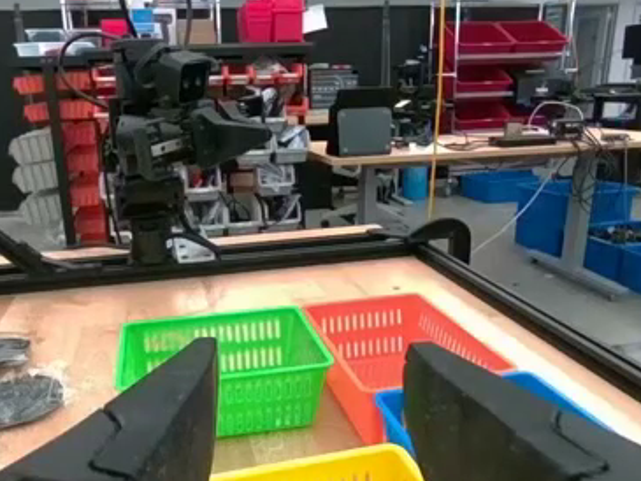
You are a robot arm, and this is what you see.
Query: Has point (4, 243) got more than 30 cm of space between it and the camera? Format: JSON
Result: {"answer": true}
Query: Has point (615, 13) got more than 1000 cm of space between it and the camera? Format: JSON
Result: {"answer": false}
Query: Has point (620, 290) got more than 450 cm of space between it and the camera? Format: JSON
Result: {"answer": false}
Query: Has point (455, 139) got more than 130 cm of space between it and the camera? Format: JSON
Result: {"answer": true}
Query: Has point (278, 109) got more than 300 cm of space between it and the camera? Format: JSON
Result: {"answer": false}
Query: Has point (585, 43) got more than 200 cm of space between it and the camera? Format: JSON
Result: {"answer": true}
